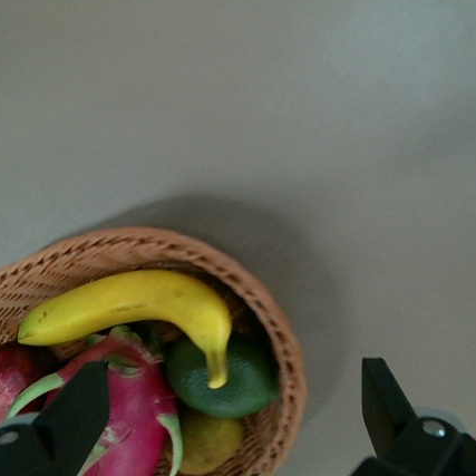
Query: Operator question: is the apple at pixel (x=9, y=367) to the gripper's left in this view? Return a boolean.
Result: True
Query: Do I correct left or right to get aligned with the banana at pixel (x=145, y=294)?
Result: Left.
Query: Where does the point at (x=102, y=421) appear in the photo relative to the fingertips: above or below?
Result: Below.
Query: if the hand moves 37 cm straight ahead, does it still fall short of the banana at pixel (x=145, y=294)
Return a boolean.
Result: False
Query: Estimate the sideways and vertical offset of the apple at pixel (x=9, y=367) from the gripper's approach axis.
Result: Left 18.7 cm; down 8.3 cm.
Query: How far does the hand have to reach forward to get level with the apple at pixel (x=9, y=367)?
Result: 16.5 cm.
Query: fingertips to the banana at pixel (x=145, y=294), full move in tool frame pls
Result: Left 7.8 cm; down 2.4 cm; forward 16.5 cm.
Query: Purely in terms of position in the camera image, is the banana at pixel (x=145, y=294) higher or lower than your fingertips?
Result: Higher.
